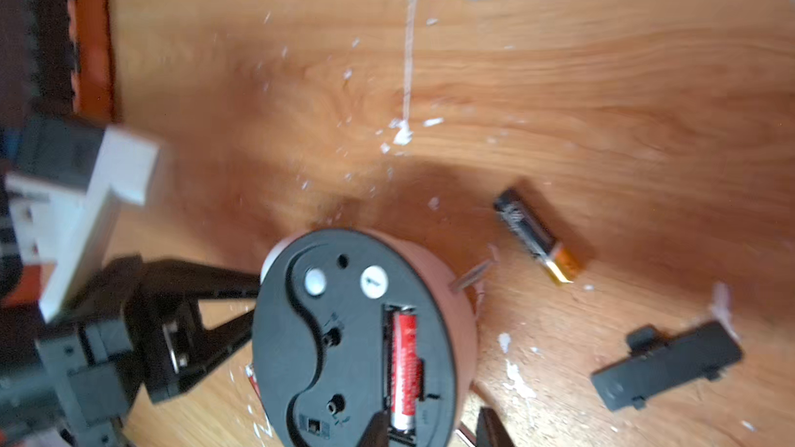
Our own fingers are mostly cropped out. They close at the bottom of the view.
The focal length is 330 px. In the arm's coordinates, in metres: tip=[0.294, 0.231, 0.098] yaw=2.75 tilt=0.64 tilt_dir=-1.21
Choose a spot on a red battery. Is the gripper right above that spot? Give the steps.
Red battery: pixel (404, 388)
Spot straight below the gripper: (511, 344)
Gap right in the image: about -0.032 m
Gap up in the image: about -0.008 m
Image right, in the arm's axes = (cos(yaw), sin(yaw)) = (cos(2.75), sin(2.75)) = (-0.924, 0.382)
Image up, in the arm's axes = (-sin(yaw), cos(yaw)) = (-0.382, -0.924)
Move = gap right * image right + gap up * image up = -0.032 * (-0.924, 0.382) + (-0.008) * (-0.382, -0.924) = (0.033, -0.005) m
Goal = tip + move = (0.294, 0.231) + (0.033, -0.005) = (0.327, 0.226) m
Length of the move = sqrt(0.033^2 + (-0.005)^2) = 0.033 m
Lined up (within 0.02 m)? 0.033 >= 0.02, so no
